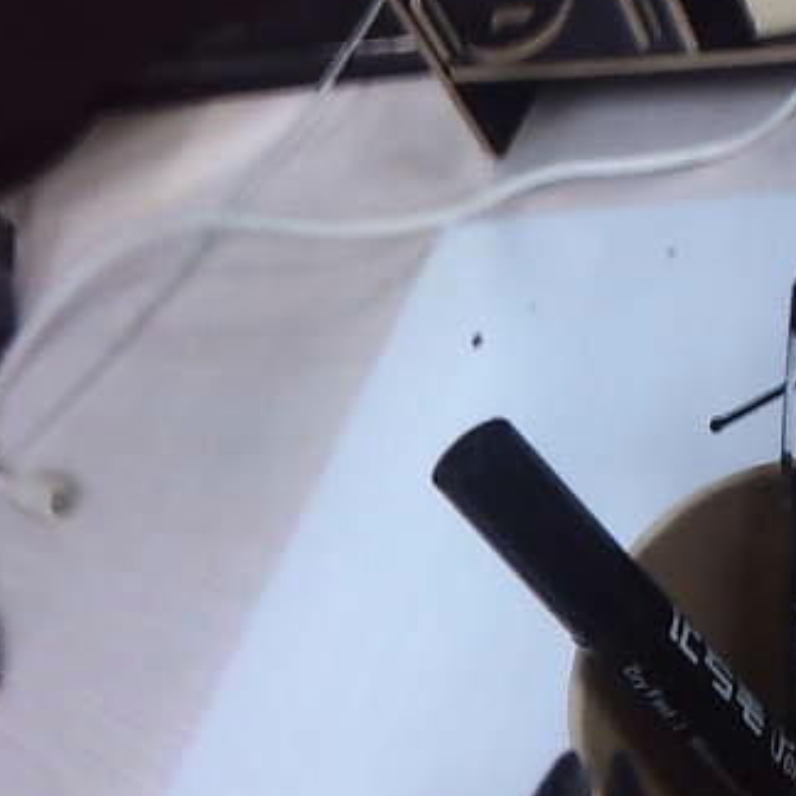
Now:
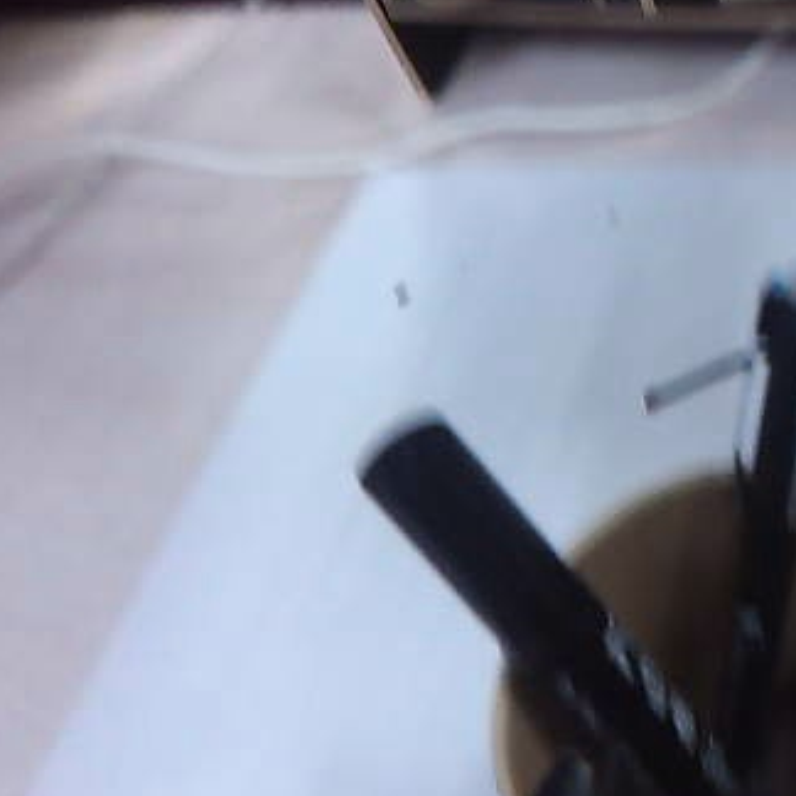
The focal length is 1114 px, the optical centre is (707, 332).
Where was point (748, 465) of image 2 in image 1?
[793, 453]
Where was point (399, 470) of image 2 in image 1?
[464, 464]
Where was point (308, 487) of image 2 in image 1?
[397, 524]
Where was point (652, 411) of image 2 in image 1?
[716, 430]
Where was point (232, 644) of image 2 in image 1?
[333, 675]
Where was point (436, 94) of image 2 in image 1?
[502, 150]
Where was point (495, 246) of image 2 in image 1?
[561, 288]
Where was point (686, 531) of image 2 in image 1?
[743, 527]
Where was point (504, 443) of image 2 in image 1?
[578, 471]
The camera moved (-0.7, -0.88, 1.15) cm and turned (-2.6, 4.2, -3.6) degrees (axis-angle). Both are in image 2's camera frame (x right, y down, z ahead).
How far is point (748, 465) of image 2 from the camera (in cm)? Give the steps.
In image 1: (793, 453)
Lens distortion: small
Without the rotation = (793, 453) rotated by (2.6, -4.2, 3.6) degrees = (705, 404)
Shift in y = 404 - 465 = -61 px
Pixels from centre = 404 - 332 = 72 px
Depth = (focal length * move down - pixels from centre * move ahead) / shift = (1114 * (-0.88) - 72 * 1.15) / (-61) = (-980.32 - 82.8) / (-61) = -1063.12 / (-61) = 17.4 cm
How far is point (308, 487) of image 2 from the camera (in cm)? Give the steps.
In image 1: (397, 524)
Lens distortion: small
Without the rotation = (397, 524) rotated by (2.6, -4.2, 3.6) degrees = (299, 454)
Shift in y = 454 - 487 = -33 px
Pixels from centre = 454 - 332 = 122 px
Depth = (focal length * move down - pixels from centre * move ahead) / shift = (1114 * (-0.88) - 122 * 1.15) / (-33) = (-980.32 - 140.3) / (-33) = -1120.62 / (-33) = 34.0 cm
